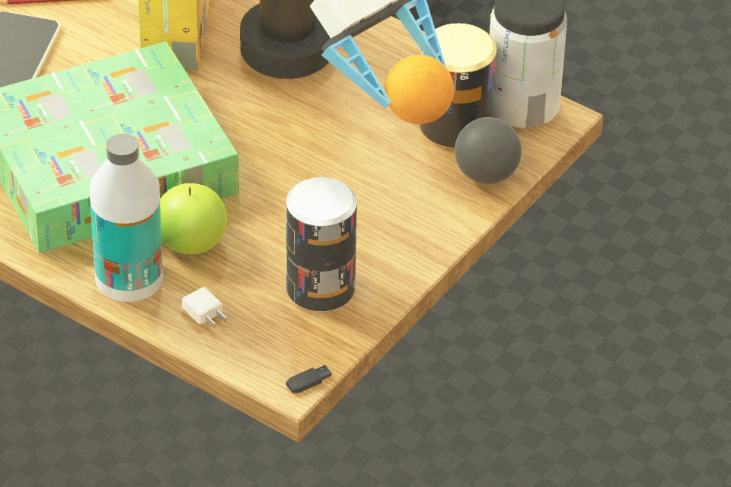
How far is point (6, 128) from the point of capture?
296.2 centimetres

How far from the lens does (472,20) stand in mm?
4509

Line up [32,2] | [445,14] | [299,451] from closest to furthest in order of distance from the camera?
[32,2] → [299,451] → [445,14]

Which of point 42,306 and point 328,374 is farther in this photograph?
point 42,306

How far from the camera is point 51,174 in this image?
114.78 inches

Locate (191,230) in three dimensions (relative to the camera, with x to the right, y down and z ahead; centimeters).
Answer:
(-16.7, -1.2, 287.3)

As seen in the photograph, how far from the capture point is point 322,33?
310.4 cm

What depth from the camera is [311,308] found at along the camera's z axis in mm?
2857

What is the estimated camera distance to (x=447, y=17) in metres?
4.513

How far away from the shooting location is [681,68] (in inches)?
174.76

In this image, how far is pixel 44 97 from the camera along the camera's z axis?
9.832 feet

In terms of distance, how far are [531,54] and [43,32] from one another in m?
0.527

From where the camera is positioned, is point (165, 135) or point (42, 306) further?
point (42, 306)

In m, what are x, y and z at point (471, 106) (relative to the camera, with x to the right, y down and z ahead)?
(0.106, -0.136, 2.991)

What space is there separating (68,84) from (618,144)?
57.60 inches

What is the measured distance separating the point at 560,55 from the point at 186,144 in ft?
1.266

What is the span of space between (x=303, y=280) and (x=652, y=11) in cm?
180.9
